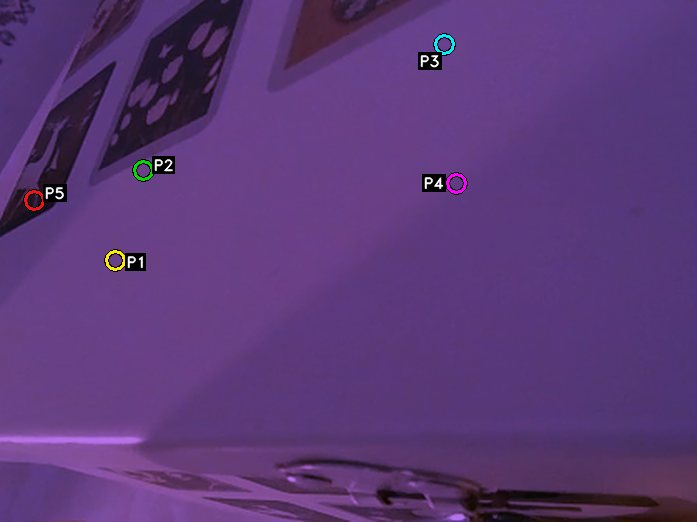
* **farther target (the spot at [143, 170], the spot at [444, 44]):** spot at [143, 170]
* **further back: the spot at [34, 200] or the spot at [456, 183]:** spot at [34, 200]
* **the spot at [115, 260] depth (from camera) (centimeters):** 10.0
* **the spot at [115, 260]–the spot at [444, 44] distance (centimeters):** 6.0
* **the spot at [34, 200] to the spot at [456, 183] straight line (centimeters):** 11.8
